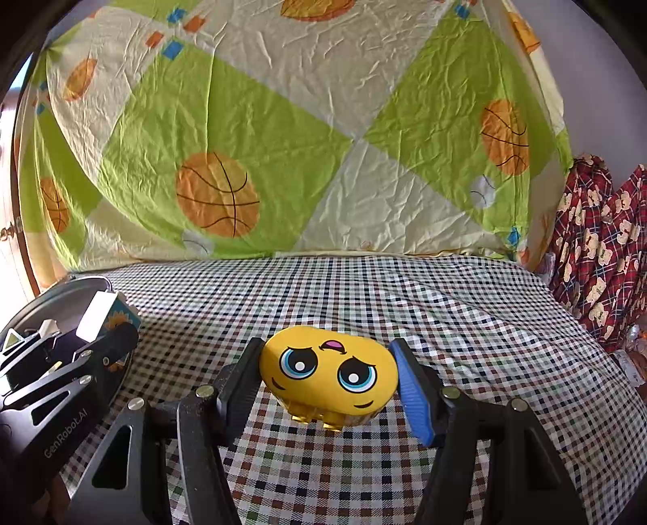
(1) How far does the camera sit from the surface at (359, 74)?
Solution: About 296 mm
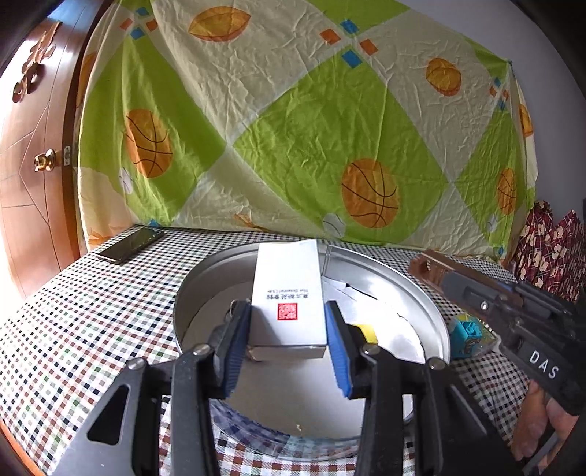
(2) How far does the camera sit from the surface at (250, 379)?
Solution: About 172 mm
